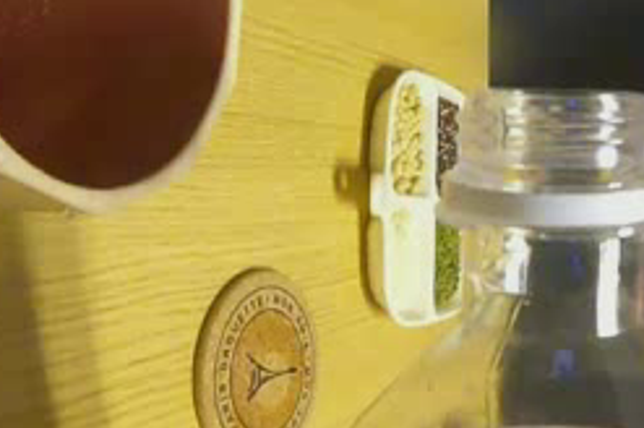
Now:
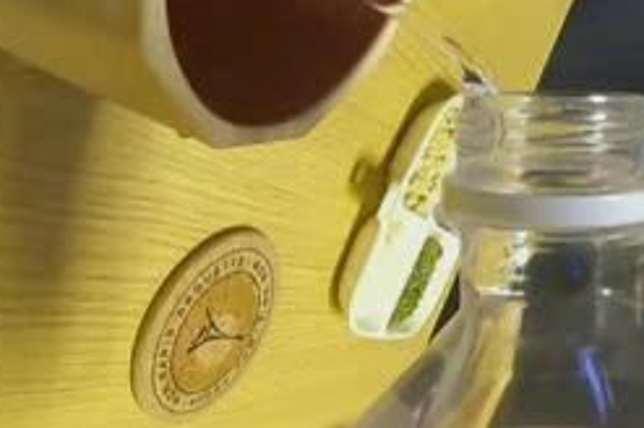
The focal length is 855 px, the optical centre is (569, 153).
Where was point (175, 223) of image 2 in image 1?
[182, 289]
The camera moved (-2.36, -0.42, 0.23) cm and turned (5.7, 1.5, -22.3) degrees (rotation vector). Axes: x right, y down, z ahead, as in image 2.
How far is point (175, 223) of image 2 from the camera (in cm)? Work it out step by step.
In image 1: (182, 289)
Lens distortion: too large to triangulate
Depth by eye ≈ 26.5 cm
